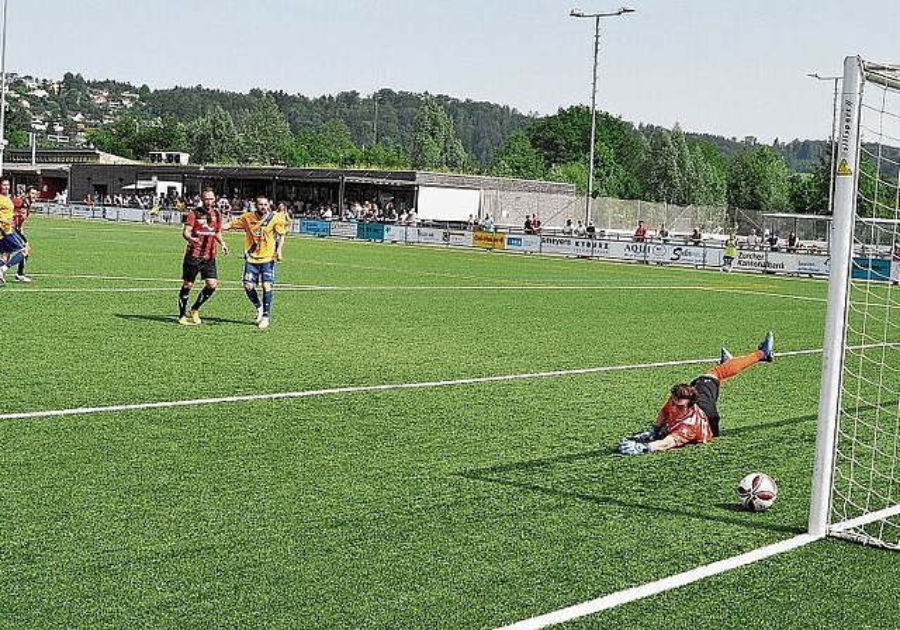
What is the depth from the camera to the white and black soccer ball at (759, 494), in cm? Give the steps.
Edges: (736, 491), (777, 491)
Physical size across the view ≈ 25.6 cm
Size in pixels = 777 - 736 = 41 px
Focal length ≈ 1230 px
Depth = focal length × physical size / size in pixels = 1230 × 25.6 / 41 = 768.0 cm
